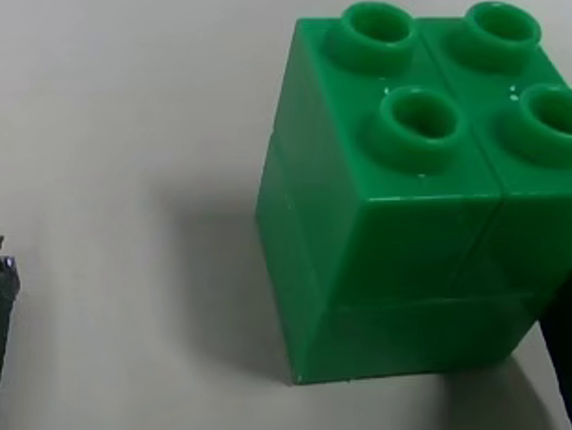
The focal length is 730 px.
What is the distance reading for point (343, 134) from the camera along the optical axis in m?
0.080

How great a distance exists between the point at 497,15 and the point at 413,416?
0.054 metres

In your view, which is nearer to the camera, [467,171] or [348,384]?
[467,171]

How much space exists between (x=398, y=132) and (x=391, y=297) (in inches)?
0.85

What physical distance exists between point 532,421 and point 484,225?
3.9 cm

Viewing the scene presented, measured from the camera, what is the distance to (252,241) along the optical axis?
0.383 ft

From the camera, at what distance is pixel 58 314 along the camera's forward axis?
10.3 cm

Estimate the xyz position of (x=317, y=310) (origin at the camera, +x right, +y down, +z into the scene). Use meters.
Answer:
(0.004, 0.011, 0.088)

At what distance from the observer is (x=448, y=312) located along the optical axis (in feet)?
0.300

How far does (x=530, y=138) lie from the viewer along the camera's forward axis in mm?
79

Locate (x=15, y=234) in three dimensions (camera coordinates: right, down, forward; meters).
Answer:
(-0.043, 0.003, 0.112)

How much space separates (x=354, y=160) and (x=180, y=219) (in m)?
0.048

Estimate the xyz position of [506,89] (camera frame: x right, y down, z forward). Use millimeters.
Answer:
(25, -15, 89)

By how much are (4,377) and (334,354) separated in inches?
1.75

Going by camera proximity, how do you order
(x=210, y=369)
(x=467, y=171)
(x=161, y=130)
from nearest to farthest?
1. (x=467, y=171)
2. (x=210, y=369)
3. (x=161, y=130)

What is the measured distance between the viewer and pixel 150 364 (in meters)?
0.101

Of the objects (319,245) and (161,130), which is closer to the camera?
(319,245)

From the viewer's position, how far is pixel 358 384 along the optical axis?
0.104 metres

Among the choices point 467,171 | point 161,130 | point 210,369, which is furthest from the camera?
point 161,130

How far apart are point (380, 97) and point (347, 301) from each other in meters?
0.024

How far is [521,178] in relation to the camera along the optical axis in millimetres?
79

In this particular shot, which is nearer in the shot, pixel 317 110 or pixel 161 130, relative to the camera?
pixel 317 110

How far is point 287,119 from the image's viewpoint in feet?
0.317
